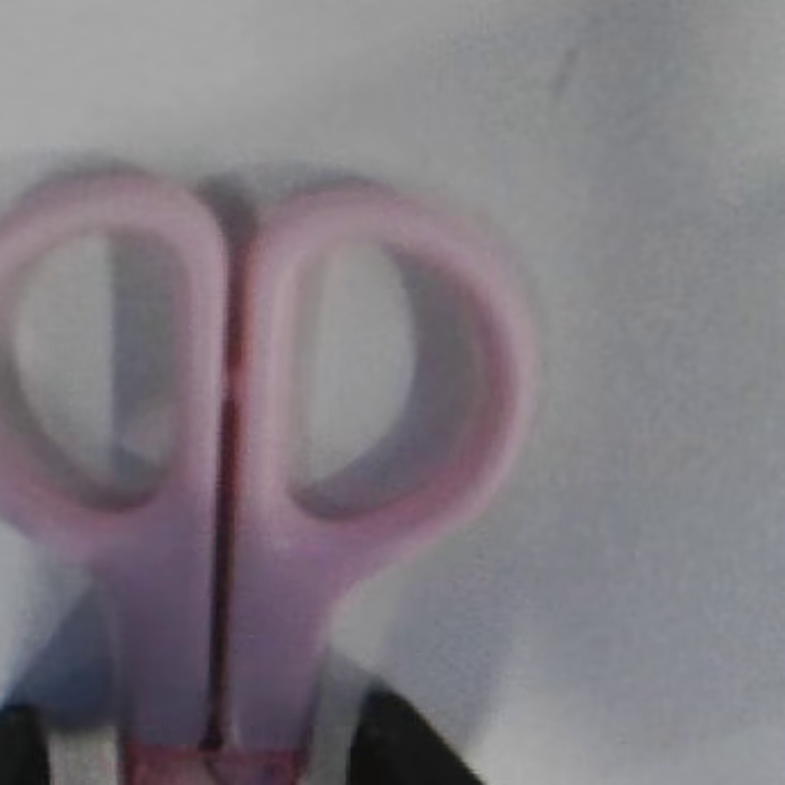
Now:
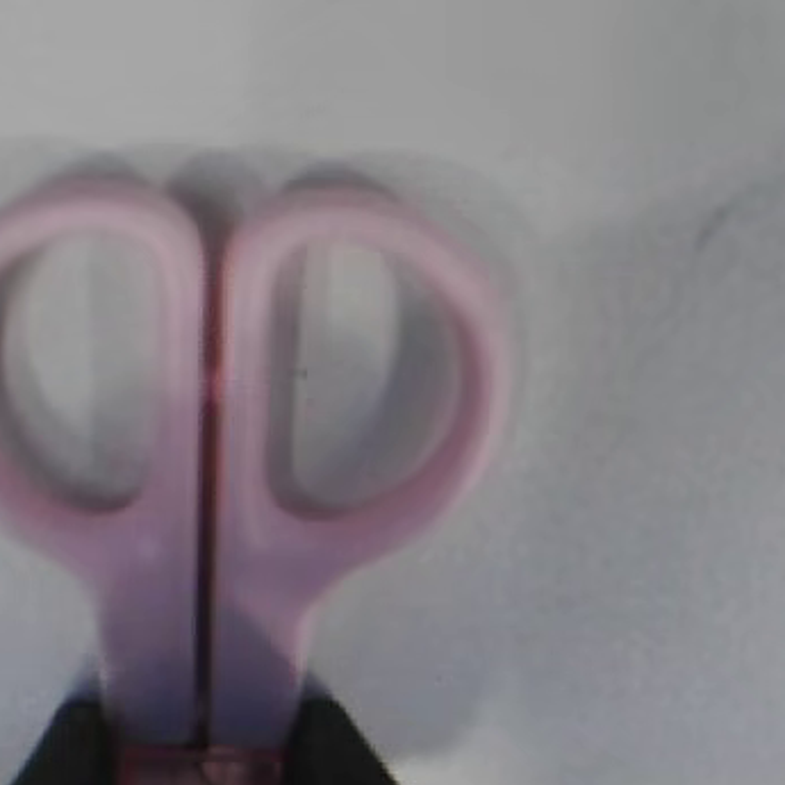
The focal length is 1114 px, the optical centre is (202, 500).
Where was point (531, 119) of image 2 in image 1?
[323, 42]
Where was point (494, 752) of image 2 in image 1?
[467, 692]
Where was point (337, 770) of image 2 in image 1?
on the gripper
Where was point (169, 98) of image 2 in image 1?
out of view
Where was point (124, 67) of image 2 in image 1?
out of view
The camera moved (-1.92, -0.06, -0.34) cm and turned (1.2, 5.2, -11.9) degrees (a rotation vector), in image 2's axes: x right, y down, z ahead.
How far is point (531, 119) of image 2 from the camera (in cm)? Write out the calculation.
Match in image 1: (323, 42)
Lens distortion: small
With the camera's turn undone = (323, 42) rotated by (-1.2, -5.2, 11.9) degrees = (309, 97)
Shift in x = 309 − 531 = -222 px
Pixels from centre = 309 − 202 = 107 px
Depth = (focal length × move right − pixels from centre × move ahead) ÷ shift = (1114 × (-1.92) − 107 × (-0.34)) ÷ (-222) = (-2138.88 − (-36.38)) ÷ (-222) = -2102.5 ÷ (-222) = 9.5 cm
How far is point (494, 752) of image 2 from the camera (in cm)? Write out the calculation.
Match in image 1: (467, 692)
Lens distortion: small
With the camera's turn undone = (467, 692) rotated by (-1.2, -5.2, 11.9) degrees = (317, 752)
Shift in x = 317 − 494 = -177 px
Pixels from centre = 317 − 202 = 115 px
Depth = (focal length × move right − pixels from centre × move ahead) ÷ shift = (1114 × (-1.92) − 115 × (-0.34)) ÷ (-177) = (-2138.88 − (-39.1)) ÷ (-177) = -2099.78 ÷ (-177) = 11.9 cm
